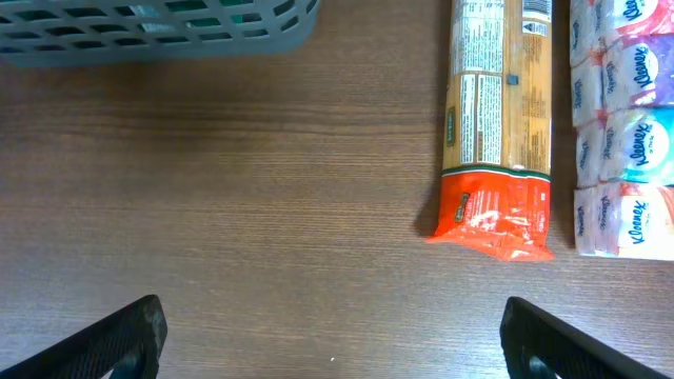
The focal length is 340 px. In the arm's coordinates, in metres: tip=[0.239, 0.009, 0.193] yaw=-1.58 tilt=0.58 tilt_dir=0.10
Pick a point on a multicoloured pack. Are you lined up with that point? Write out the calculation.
Multicoloured pack: pixel (637, 152)
Where the gripper would land: (350, 264)
Gap right in the image ≈ 0.198 m
Gap up in the image ≈ 0.082 m
Image right, in the arm's axes = (cos(yaw), sin(yaw)) = (cos(-1.58), sin(-1.58)) = (-0.009, -1.000)
Image up, in the arm's axes = (-sin(yaw), cos(yaw)) = (1.000, -0.009)
Move = gap right × image right + gap up × image up = 0.198 × (-0.009, -1.000) + 0.082 × (1.000, -0.009) = (0.080, -0.199) m
Goal = tip + move = (0.239, 0.009) + (0.080, -0.199) = (0.319, -0.190) m
Length of the move = √(0.080² + (-0.199)²) = 0.214 m
Lined up (within 0.02 m)? 0.214 ≥ 0.02, so no
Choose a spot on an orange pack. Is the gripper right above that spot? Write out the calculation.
Orange pack: pixel (495, 200)
Where the gripper would land: (350, 264)
Gap right in the image ≈ 0.110 m
Gap up in the image ≈ 0.051 m
Image right, in the arm's axes = (cos(yaw), sin(yaw)) = (cos(-1.58), sin(-1.58)) = (-0.009, -1.000)
Image up, in the arm's axes = (-sin(yaw), cos(yaw)) = (1.000, -0.009)
Move = gap right × image right + gap up × image up = 0.110 × (-0.009, -1.000) + 0.051 × (1.000, -0.009) = (0.050, -0.110) m
Goal = tip + move = (0.239, 0.009) + (0.050, -0.110) = (0.289, -0.101) m
Length of the move = √(0.050² + (-0.110)²) = 0.121 m
Lined up (within 0.02 m)? 0.121 ≥ 0.02, so no
